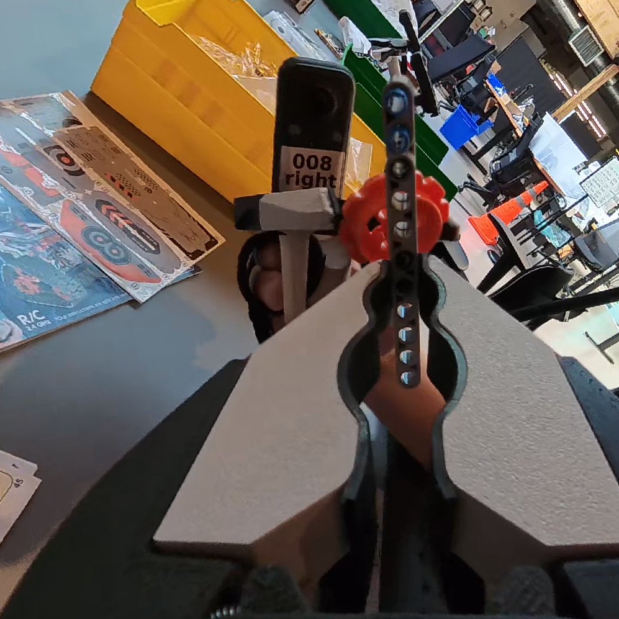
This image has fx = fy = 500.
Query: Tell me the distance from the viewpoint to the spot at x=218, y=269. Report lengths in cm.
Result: 45.0 cm
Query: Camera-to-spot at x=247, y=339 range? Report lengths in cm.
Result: 42.0 cm
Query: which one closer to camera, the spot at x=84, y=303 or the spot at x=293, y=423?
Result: the spot at x=293, y=423
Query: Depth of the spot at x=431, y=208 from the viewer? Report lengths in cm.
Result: 16.4 cm
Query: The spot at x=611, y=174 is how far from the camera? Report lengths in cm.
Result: 343.2 cm
